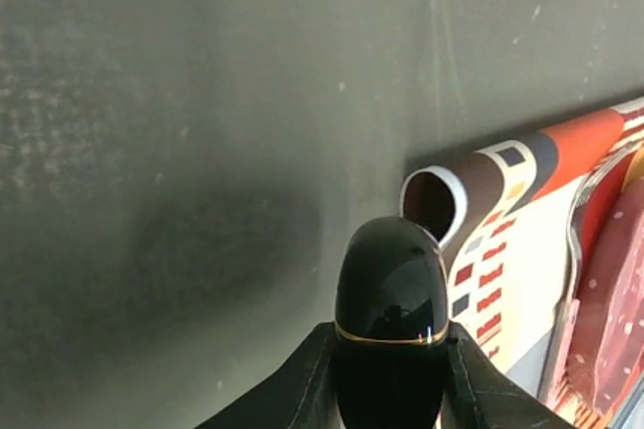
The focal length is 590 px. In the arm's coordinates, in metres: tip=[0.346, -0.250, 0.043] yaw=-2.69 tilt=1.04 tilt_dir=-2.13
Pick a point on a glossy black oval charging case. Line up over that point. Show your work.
Glossy black oval charging case: pixel (390, 336)
Going straight down, the gripper lands at: (308, 308)
Gap right in the image ~ -0.021 m, after correcting for the viewing angle (in raw pixels, the point is right of the landing spot)
Gap up in the image ~ 0.015 m, after correcting for the viewing angle (in raw pixels, the point is below the landing spot)
Image right, in the arm's axes = (cos(yaw), sin(yaw)) = (cos(-2.69), sin(-2.69)) = (-0.900, -0.436)
Image up, in the arm's axes = (-sin(yaw), cos(yaw)) = (0.436, -0.900)
Move = gap right * image right + gap up * image up = -0.021 * (-0.900, -0.436) + 0.015 * (0.436, -0.900) = (0.025, -0.004) m
Goal = tip + move = (0.346, -0.250) + (0.025, -0.004) = (0.371, -0.254) m
Length of the move = sqrt(0.025**2 + (-0.004)**2) = 0.025 m
Lined up before moving (within 0.02 m)? 0.025 >= 0.02, so no
